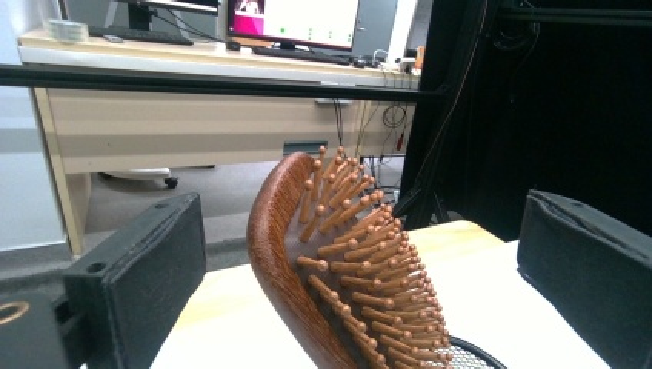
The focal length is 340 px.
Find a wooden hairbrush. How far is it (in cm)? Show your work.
Pixel: (339, 266)
Endpoints: (280, 314), (408, 237)
Size in the image = sqrt((408 - 280)^2 + (314 - 237)^2) = 149 px
Real size ≈ 4.5 cm
Distance from the camera = focal length * real size / size in the image = 340 * 4.5 / 149 = 10.3 cm
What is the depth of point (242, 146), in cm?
136.3
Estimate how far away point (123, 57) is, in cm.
99.9
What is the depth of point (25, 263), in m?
1.12
